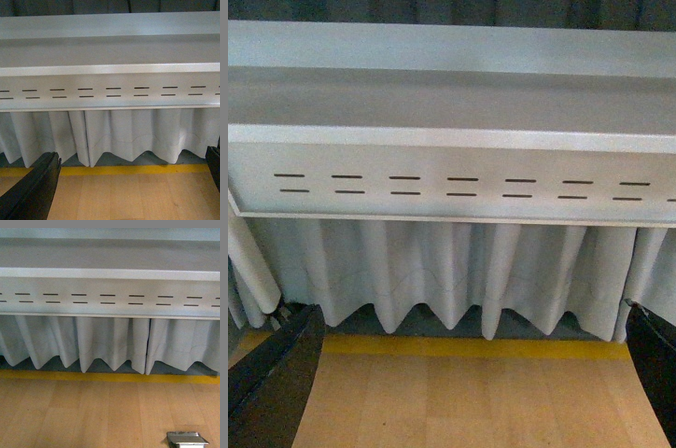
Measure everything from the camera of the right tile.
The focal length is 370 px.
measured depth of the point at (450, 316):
77.7cm.
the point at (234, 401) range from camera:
6.3cm.
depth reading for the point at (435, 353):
78.1cm.
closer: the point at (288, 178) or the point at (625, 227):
The point at (288, 178).
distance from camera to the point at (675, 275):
74.5cm.
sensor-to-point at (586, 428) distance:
67.1cm.
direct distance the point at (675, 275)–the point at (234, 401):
83.5cm.
